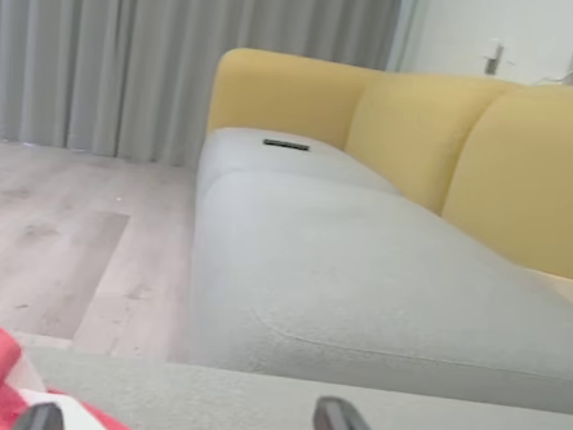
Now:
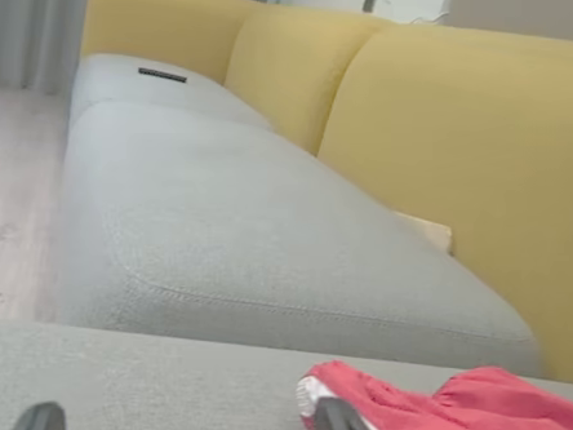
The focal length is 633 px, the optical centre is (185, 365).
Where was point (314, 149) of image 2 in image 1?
[438, 209]
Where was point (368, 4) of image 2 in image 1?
[491, 67]
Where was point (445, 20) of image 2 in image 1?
out of view
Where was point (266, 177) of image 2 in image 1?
[392, 237]
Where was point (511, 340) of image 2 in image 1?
out of view
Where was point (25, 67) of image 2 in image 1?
[154, 143]
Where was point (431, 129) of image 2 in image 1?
[560, 187]
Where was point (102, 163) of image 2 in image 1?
[236, 228]
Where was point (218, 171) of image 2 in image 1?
[346, 233]
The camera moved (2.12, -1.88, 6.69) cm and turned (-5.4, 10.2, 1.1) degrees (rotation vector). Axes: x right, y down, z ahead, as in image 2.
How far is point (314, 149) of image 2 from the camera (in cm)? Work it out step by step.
Match in image 1: (438, 209)
Lens distortion: small
With the camera's turn undone = (438, 209) rotated by (5.4, -10.2, -1.1) degrees = (316, 150)
Shift in x = 316 − 314 = 2 px, too small to triangulate
Depth by eye ≈ 168.4 cm
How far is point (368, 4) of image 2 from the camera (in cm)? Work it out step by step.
Match in image 1: (491, 67)
Lens distortion: too large to triangulate
Depth by eye ≈ 218.6 cm
